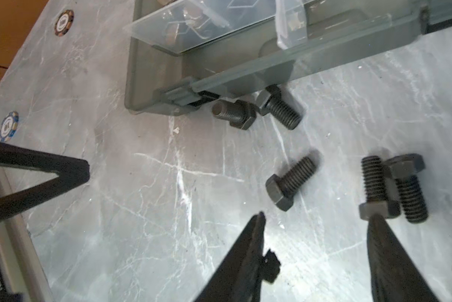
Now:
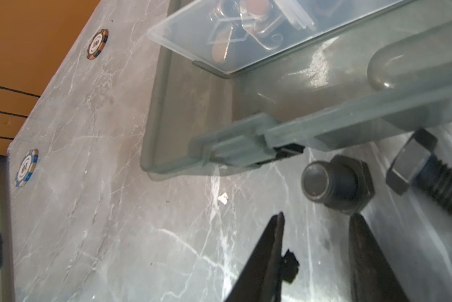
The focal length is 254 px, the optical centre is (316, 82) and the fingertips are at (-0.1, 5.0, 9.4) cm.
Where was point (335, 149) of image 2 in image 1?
[237, 97]
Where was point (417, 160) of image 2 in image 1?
[265, 97]
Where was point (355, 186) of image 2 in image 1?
[243, 114]
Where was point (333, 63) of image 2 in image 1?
[242, 48]
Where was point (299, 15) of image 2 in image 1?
[219, 21]
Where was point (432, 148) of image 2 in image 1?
[274, 92]
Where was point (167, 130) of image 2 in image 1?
[139, 87]
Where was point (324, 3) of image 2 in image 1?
[236, 13]
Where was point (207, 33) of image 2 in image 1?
[162, 28]
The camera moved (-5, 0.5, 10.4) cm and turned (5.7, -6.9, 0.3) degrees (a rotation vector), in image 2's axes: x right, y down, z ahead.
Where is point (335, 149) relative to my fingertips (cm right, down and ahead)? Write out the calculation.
In image 1: (237, 97)
Lens distortion: small
Corrected for the turn = (237, 97) rotated by (-5.7, 6.9, -0.3) degrees = (269, 122)
Shift in x = 269 - 335 = -66 px
Pixels from centre = 269 - 316 = -47 px
Depth = (focal length × move right - pixels from centre × move ahead) / shift = (254 × (-5) - (-47) × 10.4) / (-66) = (-1270 - (-488.8)) / (-66) = -781.2 / (-66) = 11.8 cm
Right of the camera ≈ 0.9 cm
Down from the camera ≈ 2.9 cm
From the fingertips = (right, down, depth) - fingertips = (0.9, 2.9, 11.8) - (-0.1, 5.0, 9.4) = (1.0, -2.1, 2.4) cm
Would the fingertips close on that exact spot? no
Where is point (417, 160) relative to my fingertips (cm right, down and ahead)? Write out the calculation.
In image 1: (265, 97)
Lens distortion: small
Corrected for the turn = (265, 97) rotated by (-5.7, 6.9, -0.3) degrees = (296, 122)
Shift in x = 296 - 417 = -121 px
Pixels from centre = 296 - 316 = -20 px
Depth = (focal length × move right - pixels from centre × move ahead) / shift = (254 × (-5) - (-20) × 10.4) / (-121) = (-1270 - (-208)) / (-121) = -1062 / (-121) = 8.8 cm
Right of the camera ≈ 3.5 cm
Down from the camera ≈ 2.5 cm
From the fingertips = (right, down, depth) - fingertips = (3.5, 2.5, 8.8) - (-0.1, 5.0, 9.4) = (3.6, -2.5, -0.6) cm
Would the fingertips close on that exact spot? no
